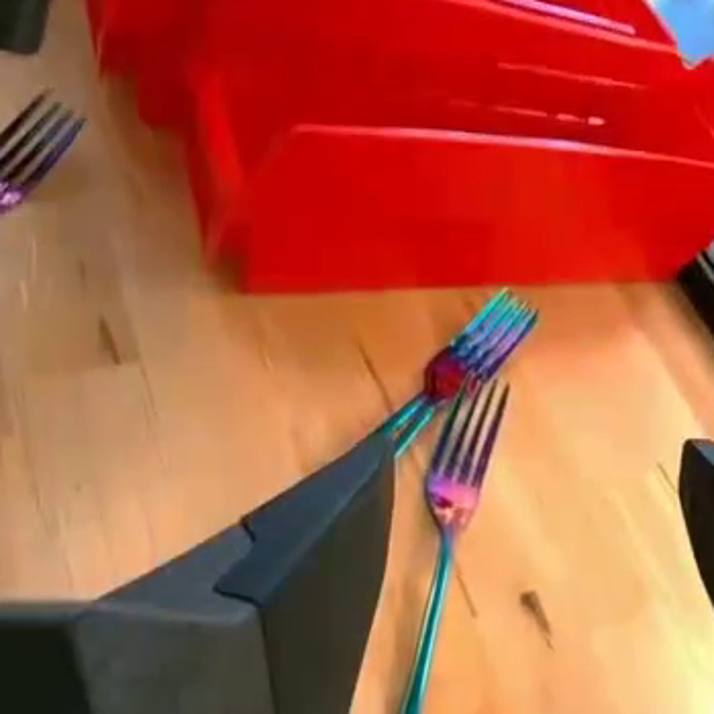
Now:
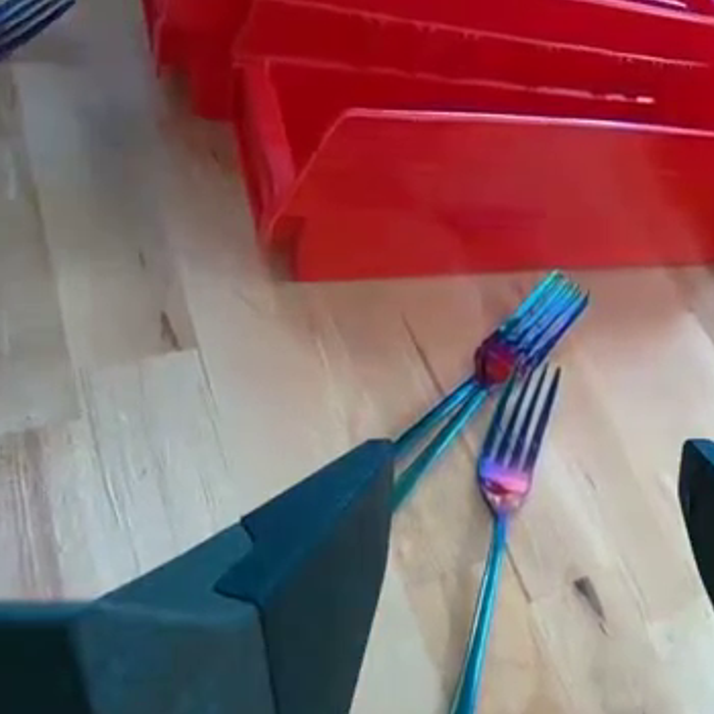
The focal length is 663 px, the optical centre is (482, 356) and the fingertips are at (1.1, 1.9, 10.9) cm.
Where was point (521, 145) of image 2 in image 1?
[473, 164]
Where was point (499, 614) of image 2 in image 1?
[444, 630]
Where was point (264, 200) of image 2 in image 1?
[211, 212]
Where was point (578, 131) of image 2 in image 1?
[530, 151]
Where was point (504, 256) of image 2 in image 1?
[456, 271]
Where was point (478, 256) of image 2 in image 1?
[429, 271]
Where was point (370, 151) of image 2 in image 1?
[321, 166]
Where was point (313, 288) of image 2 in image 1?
[260, 301]
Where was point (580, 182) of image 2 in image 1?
[531, 201]
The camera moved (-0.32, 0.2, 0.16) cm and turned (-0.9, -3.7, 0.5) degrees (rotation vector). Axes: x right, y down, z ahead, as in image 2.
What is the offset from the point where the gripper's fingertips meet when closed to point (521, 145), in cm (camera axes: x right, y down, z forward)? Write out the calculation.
Same point in image 1: (473, 164)
Lens distortion: small
Without the rotation = (473, 164) rotated by (0.9, 3.7, -0.5) degrees = (514, 152)
Shift in x = 514 - 521 = -7 px, too small to triangulate
Estimated depth ≈ 23.3 cm
Right of the camera = (x - centre x) · depth / focal length = (521 - 482) · 23.3 / 663 = 1.4 cm
Down from the camera = (y - centre y) · depth / focal length = (145 - 356) · 23.3 / 663 = -7.4 cm
Offset = (right, down, depth) - fingertips = (1.4, -7.4, 23.3) - (1.1, 1.9, 10.9) = (0.3, -9.3, 12.4) cm
Between the fingers? no
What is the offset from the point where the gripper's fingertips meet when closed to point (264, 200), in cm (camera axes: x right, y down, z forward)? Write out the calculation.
Same point in image 1: (211, 212)
Lens distortion: small
Without the rotation = (211, 212) rotated by (0.9, 3.7, -0.5) degrees = (258, 207)
Shift in y = 207 - 200 = 7 px, too small to triangulate
Estimated depth ≈ 25.6 cm
Right of the camera = (x - centre x) · depth / focal length = (264 - 482) · 25.6 / 663 = -8.4 cm
Down from the camera = (y - centre y) · depth / focal length = (200 - 356) · 25.6 / 663 = -6.0 cm
Offset = (right, down, depth) - fingertips = (-8.4, -6.0, 25.6) - (1.1, 1.9, 10.9) = (-9.5, -7.9, 14.7) cm
Between the fingers? no
